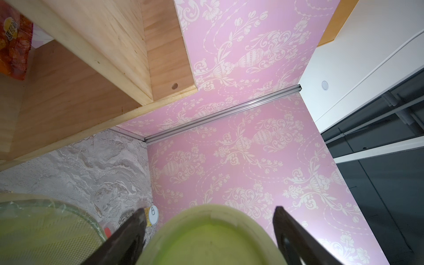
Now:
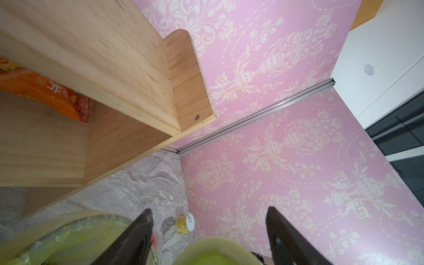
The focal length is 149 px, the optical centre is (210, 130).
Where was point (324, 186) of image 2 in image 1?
[284, 181]
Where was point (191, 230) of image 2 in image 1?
[153, 223]
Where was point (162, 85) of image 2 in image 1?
[134, 41]
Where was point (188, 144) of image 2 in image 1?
[157, 133]
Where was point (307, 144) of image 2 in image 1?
[273, 142]
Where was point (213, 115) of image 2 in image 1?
[194, 85]
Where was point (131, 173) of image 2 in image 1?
[86, 158]
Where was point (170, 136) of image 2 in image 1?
[139, 106]
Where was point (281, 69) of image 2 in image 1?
[258, 66]
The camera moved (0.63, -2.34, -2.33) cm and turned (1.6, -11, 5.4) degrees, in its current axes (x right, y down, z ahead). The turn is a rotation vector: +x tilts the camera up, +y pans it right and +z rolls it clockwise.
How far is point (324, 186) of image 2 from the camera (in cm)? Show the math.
Same point in image 1: (284, 181)
Lens distortion: small
Without the rotation = (284, 181) rotated by (-1.6, 11, -5.4) degrees = (331, 183)
Parallax in x = 331 − 324 = 7 px, too small to triangulate
Depth ≈ 67.2 cm
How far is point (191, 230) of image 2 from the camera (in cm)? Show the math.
Same point in image 1: (153, 223)
Lens distortion: small, but non-square pixels can throw off triangulation
Depth ≈ 70.4 cm
